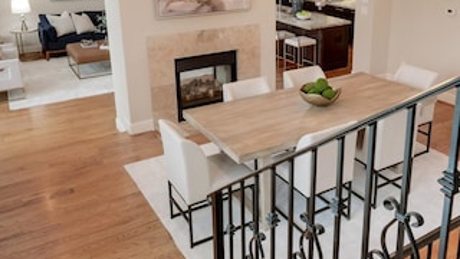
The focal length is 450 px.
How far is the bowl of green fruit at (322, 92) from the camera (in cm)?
370.7
